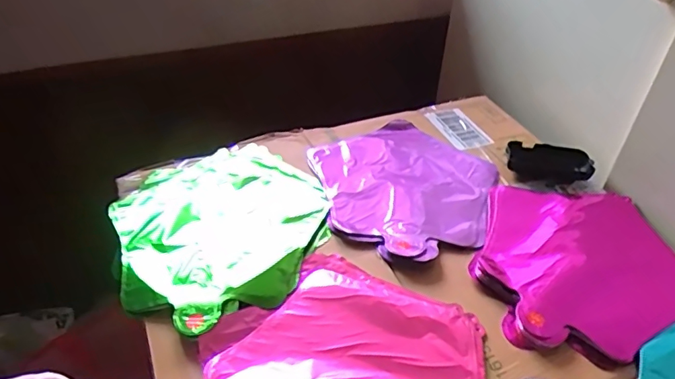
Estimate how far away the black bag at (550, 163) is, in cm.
67.5
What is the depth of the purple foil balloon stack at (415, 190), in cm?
64.0
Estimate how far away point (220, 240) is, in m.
0.565
